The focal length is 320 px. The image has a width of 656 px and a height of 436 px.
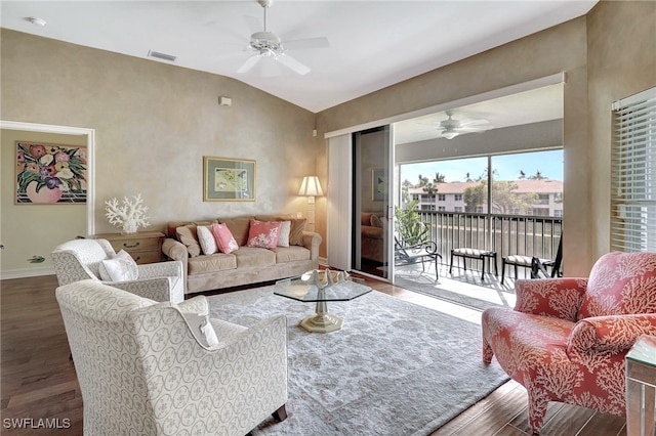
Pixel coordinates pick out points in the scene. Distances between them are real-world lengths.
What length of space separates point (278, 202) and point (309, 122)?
162 cm

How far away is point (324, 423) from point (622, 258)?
6.72 ft

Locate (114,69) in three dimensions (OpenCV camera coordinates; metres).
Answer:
(-2.81, -1.96, 4.26)

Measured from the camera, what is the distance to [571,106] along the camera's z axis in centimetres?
285

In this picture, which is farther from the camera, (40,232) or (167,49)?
(40,232)

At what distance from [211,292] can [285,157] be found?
2635mm

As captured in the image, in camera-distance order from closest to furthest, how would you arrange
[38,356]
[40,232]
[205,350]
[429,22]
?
[205,350] < [38,356] < [429,22] < [40,232]

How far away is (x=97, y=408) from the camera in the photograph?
4.39 feet

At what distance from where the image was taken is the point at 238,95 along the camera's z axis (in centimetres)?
517

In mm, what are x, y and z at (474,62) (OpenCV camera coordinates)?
(1592, -1692, 3523)

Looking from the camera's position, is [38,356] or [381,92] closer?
[38,356]

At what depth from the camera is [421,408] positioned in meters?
1.88

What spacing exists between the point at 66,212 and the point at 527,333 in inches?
251

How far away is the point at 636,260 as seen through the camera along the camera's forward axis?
6.26 ft

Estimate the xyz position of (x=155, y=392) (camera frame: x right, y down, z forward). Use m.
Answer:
(-0.60, 0.61, 1.13)

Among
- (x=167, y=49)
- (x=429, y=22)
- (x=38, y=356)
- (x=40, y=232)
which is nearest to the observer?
(x=38, y=356)

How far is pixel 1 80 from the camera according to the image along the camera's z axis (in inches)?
146

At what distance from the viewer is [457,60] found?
3668 mm

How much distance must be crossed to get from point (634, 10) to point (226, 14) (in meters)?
3.29

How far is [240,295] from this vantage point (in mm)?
4059

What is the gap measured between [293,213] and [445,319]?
334cm

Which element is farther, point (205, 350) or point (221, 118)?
point (221, 118)

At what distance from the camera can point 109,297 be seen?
45.7 inches
